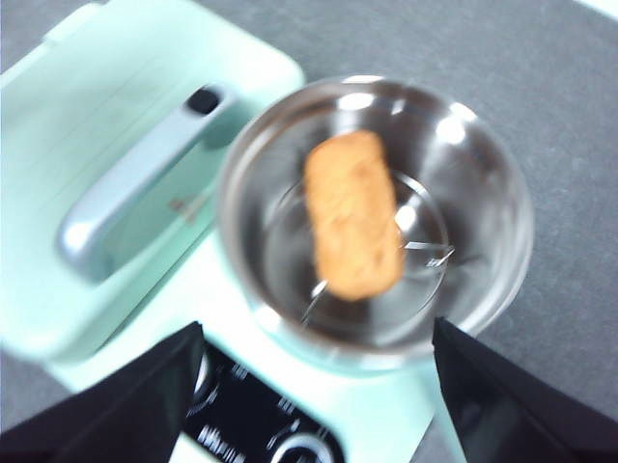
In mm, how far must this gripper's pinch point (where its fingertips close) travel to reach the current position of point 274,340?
154

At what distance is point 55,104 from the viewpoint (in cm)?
29.1

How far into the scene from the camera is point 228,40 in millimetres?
319

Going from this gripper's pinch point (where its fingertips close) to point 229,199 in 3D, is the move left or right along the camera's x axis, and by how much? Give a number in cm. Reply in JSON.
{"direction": "left", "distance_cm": 4.5}

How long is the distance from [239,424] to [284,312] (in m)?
0.10

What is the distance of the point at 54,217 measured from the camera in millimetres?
258

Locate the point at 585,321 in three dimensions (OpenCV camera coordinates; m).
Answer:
(0.211, 0.072, 0.344)

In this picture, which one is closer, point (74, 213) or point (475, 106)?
point (74, 213)

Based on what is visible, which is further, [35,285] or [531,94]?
[531,94]

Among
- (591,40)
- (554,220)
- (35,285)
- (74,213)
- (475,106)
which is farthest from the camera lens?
(591,40)

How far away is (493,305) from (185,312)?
7.13 inches

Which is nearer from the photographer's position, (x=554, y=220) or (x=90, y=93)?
(x=90, y=93)

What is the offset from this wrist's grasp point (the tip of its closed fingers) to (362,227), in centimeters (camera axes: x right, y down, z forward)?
(2.2, -3.1, 9.2)

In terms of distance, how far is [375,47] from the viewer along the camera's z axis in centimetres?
43.9

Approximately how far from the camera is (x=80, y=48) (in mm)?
312

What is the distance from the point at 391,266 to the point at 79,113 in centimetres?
22.7

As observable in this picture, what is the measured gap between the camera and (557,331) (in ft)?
1.11

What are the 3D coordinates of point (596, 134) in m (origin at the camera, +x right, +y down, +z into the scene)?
(0.264, -0.090, 0.413)

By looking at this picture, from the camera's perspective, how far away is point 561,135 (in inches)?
16.17

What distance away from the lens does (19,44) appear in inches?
16.51

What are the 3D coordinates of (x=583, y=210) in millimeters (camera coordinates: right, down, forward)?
(233, -17, 382)

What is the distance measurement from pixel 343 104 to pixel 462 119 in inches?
2.53

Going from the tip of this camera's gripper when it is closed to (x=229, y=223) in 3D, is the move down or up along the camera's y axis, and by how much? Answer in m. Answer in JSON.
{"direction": "up", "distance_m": 0.033}

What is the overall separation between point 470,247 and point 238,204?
0.422 feet

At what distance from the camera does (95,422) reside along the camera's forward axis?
0.07 meters

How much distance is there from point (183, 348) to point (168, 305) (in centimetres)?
18.3

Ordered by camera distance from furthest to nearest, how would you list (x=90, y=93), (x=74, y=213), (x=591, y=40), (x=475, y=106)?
(x=591, y=40), (x=475, y=106), (x=90, y=93), (x=74, y=213)
